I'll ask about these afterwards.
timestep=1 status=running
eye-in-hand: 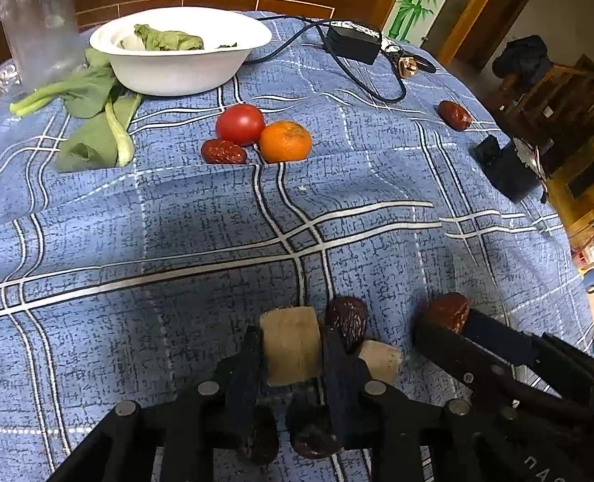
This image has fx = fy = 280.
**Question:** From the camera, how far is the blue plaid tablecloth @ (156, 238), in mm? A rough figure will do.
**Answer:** 131

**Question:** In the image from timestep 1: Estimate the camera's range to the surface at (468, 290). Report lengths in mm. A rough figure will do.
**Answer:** 158

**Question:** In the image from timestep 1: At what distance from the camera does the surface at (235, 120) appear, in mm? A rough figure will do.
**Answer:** 162

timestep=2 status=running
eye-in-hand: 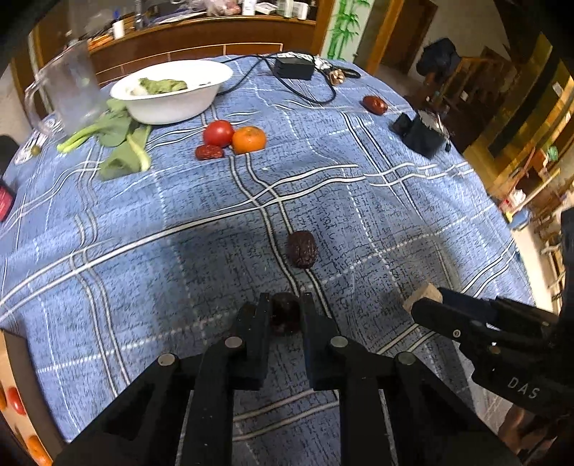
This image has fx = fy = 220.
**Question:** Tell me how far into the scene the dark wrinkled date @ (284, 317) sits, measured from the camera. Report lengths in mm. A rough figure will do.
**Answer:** 113

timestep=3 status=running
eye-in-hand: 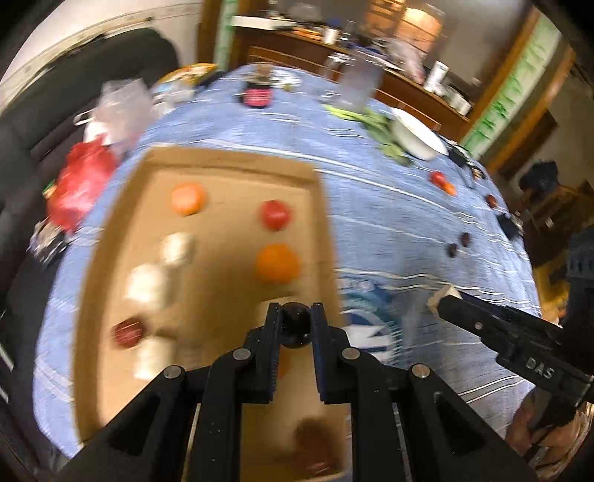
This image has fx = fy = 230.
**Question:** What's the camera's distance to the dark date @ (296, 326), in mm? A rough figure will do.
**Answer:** 113

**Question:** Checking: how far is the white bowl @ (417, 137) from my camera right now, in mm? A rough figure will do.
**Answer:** 356

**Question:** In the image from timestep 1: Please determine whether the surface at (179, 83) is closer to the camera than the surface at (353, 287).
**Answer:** No.

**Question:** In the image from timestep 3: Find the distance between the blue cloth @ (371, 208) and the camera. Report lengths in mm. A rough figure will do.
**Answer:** 292

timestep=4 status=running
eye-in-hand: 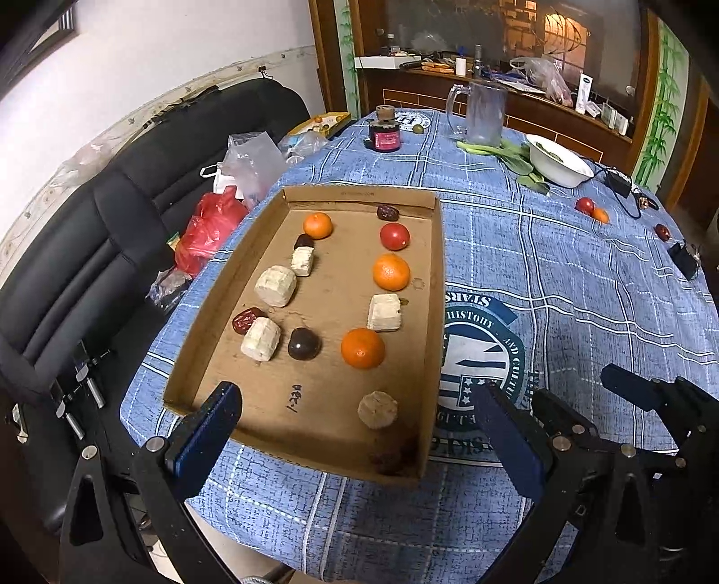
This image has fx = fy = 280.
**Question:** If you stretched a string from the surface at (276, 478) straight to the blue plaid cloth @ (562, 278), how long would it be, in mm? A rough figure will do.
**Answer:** 352

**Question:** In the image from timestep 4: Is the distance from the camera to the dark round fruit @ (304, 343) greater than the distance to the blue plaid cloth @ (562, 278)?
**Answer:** No.

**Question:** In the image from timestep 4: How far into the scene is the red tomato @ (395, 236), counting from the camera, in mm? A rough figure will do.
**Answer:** 283

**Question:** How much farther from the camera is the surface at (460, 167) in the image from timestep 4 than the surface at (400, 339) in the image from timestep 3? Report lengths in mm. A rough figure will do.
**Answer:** 206

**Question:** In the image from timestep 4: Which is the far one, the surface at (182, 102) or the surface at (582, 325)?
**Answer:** surface at (182, 102)

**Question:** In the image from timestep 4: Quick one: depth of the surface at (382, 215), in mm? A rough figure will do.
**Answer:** 325

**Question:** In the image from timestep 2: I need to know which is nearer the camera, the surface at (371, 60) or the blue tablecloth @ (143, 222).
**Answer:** blue tablecloth @ (143, 222)

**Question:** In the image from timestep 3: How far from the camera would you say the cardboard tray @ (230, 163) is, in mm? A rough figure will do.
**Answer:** 234

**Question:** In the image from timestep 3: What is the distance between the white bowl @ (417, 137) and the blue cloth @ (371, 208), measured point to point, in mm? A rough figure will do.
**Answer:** 218

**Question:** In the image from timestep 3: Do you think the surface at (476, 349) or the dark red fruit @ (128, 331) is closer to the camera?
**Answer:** dark red fruit @ (128, 331)

